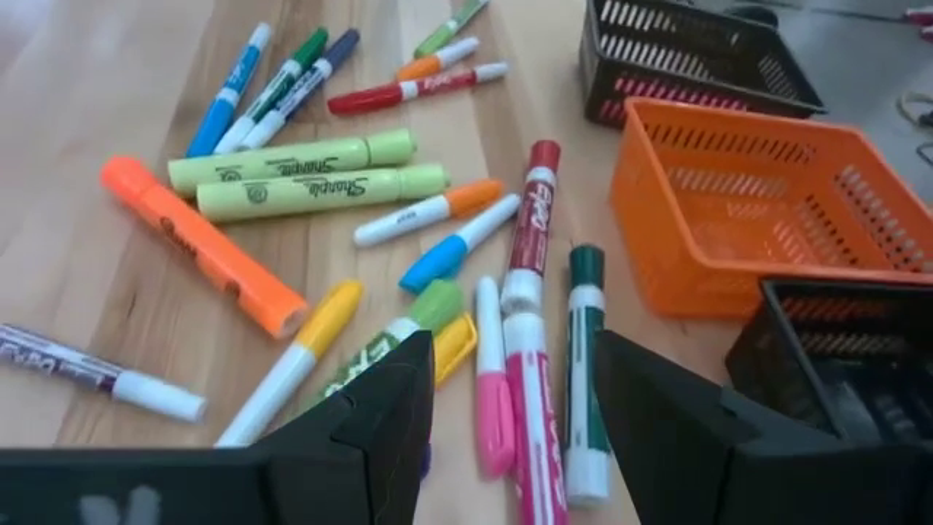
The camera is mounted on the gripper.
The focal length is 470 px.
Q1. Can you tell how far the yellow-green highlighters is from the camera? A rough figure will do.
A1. 0.22 m

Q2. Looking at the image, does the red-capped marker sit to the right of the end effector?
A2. yep

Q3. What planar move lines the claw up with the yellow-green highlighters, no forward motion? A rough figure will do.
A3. 0.08 m left; 0.01 m up

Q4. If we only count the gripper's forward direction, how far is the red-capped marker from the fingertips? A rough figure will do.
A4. 0.14 m

